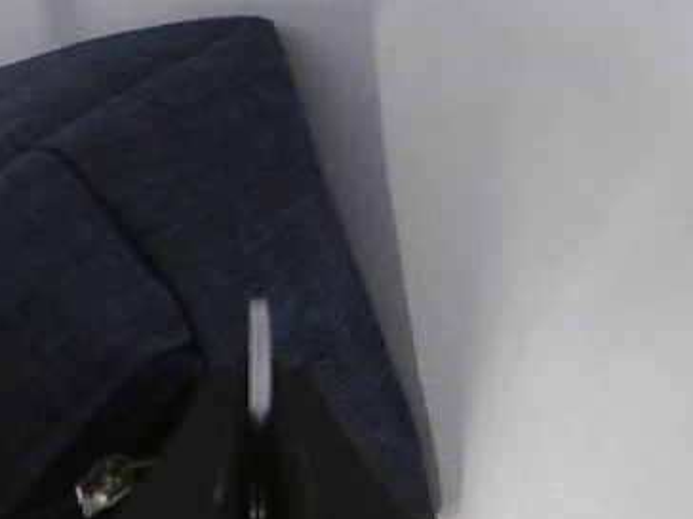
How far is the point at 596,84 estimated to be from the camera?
20.4 cm

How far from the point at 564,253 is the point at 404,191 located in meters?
0.042

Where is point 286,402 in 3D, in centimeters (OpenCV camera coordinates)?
(-0.7, 1.6, 10.4)

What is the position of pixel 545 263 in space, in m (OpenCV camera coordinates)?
(0.046, 0.001, 0.223)

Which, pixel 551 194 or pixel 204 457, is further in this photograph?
pixel 551 194

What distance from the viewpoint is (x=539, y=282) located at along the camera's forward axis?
0.225 meters

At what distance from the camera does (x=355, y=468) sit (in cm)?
9.2

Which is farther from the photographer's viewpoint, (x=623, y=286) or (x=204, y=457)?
(x=623, y=286)

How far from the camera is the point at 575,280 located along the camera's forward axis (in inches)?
8.69

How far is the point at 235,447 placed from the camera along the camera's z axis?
0.095 meters

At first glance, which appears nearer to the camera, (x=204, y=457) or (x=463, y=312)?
(x=204, y=457)

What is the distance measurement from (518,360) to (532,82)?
0.068 m

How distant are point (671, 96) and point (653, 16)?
16 mm

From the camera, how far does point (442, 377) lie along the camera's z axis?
244 mm

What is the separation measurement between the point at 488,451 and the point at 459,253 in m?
0.052

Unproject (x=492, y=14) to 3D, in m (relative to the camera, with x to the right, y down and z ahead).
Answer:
(0.033, -0.055, 0.213)

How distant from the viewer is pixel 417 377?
0.809 ft

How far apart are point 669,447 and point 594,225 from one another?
0.055 meters

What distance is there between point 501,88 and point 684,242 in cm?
5.1

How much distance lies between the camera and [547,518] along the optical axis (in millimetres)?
242

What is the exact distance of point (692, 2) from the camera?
0.623 feet
